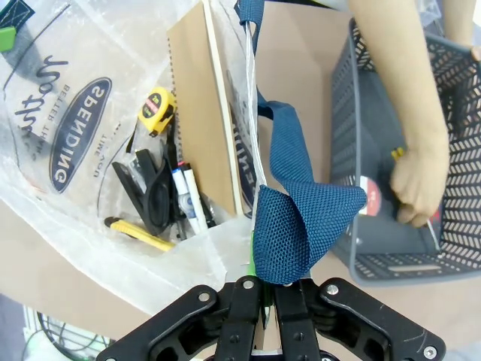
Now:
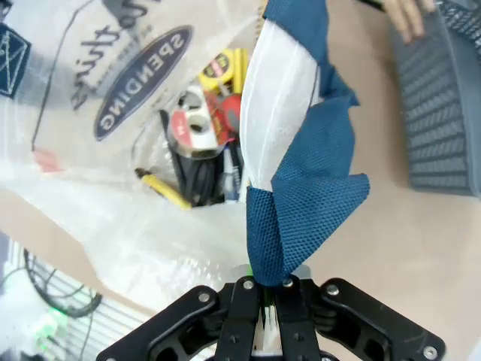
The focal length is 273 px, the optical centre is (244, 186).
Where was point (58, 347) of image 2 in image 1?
out of view
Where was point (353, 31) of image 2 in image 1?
[270, 29]
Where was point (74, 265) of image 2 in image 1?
[70, 312]
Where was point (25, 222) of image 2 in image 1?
[21, 284]
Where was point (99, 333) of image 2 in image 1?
out of view
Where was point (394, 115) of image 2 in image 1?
[329, 97]
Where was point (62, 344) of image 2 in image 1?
out of view
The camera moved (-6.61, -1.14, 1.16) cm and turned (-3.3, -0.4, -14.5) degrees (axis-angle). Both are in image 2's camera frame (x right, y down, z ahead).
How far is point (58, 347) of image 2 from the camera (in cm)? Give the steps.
Match in image 1: out of view, so can't triangulate
Estimated depth ≈ 71.5 cm
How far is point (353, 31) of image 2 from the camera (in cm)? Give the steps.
Match in image 1: (270, 29)
Lens distortion: too large to triangulate
Estimated depth ≈ 37.1 cm
